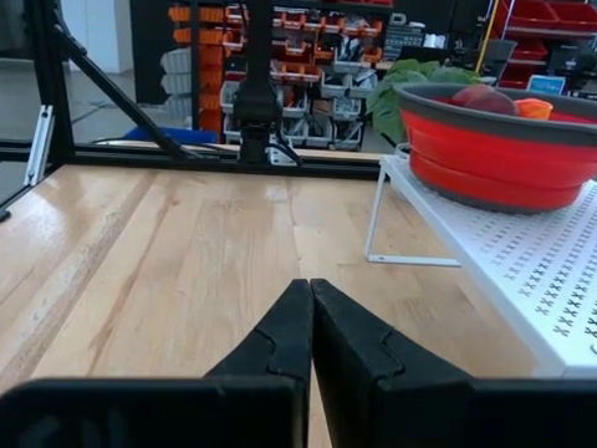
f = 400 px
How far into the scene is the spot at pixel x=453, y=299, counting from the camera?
47 centimetres
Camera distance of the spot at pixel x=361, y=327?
8 centimetres
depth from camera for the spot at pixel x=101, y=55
490 centimetres
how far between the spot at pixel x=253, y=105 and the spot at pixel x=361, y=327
68 centimetres
